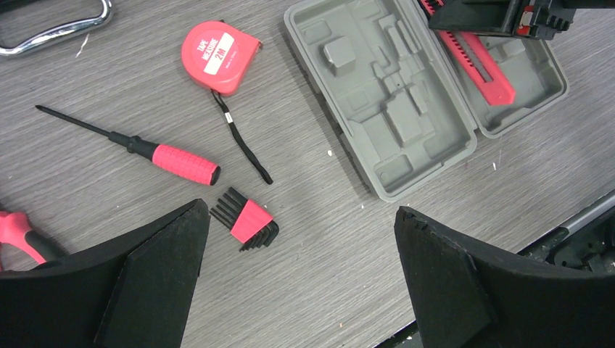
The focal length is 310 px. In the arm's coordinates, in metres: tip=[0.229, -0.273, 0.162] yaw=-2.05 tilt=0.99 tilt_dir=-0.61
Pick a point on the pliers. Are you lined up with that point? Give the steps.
Pliers: at (18, 235)
Spot straight below the gripper: (273, 210)
Gap right in the image ≈ -0.199 m
Gap up in the image ≈ -0.019 m
Image right, in the arm's axes = (cos(yaw), sin(yaw)) = (cos(-2.05), sin(-2.05)) = (-0.461, -0.887)
Image up, in the arm's axes = (-sin(yaw), cos(yaw)) = (0.887, -0.461)
Move = gap right · image right + gap up · image up = -0.199 · (-0.461, -0.887) + (-0.019) · (0.887, -0.461) = (0.075, 0.185) m
New position = tip + move = (0.229, -0.273) + (0.075, 0.185) = (0.304, -0.088) m
Length of the move = √(0.075² + 0.185²) = 0.200 m
Lined up (within 0.02 m)? 0.200 ≥ 0.02, so no
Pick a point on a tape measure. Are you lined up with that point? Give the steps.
Tape measure: at (218, 48)
Spot straight below the gripper: (273, 210)
Gap right in the image ≈ -0.052 m
Gap up in the image ≈ 0.141 m
Image right, in the arm's axes = (cos(yaw), sin(yaw)) = (cos(-2.05), sin(-2.05)) = (-0.461, -0.887)
Image up, in the arm's axes = (-sin(yaw), cos(yaw)) = (0.887, -0.461)
Move = gap right · image right + gap up · image up = -0.052 · (-0.461, -0.887) + 0.141 · (0.887, -0.461) = (0.149, -0.019) m
New position = tip + move = (0.229, -0.273) + (0.149, -0.019) = (0.378, -0.292) m
Length of the move = √(0.149² + (-0.019)²) = 0.150 m
Lined up (within 0.02 m)? 0.150 ≥ 0.02, so no
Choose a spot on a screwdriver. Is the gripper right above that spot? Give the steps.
Screwdriver: at (180, 162)
Spot straight below the gripper: (273, 210)
Gap right in the image ≈ -0.081 m
Gap up in the image ≈ 0.040 m
Image right, in the arm's axes = (cos(yaw), sin(yaw)) = (cos(-2.05), sin(-2.05)) = (-0.461, -0.887)
Image up, in the arm's axes = (-sin(yaw), cos(yaw)) = (0.887, -0.461)
Move = gap right · image right + gap up · image up = -0.081 · (-0.461, -0.887) + 0.040 · (0.887, -0.461) = (0.073, 0.053) m
New position = tip + move = (0.229, -0.273) + (0.073, 0.053) = (0.302, -0.220) m
Length of the move = √(0.073² + 0.053²) = 0.090 m
Lined up (within 0.02 m)? 0.090 ≥ 0.02, so no
